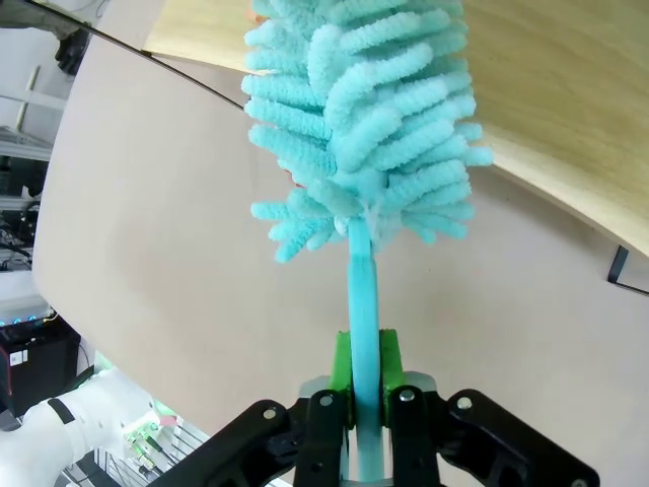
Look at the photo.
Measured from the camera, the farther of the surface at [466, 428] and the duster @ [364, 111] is the duster @ [364, 111].
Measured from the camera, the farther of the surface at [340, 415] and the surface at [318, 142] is the surface at [318, 142].
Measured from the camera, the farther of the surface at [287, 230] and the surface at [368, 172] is the surface at [287, 230].
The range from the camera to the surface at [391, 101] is 10.9 cm.
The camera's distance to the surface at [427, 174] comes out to 11.8 cm.
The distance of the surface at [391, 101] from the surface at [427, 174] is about 2.7 cm.
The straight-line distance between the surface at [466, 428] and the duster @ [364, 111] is 9.9 cm.
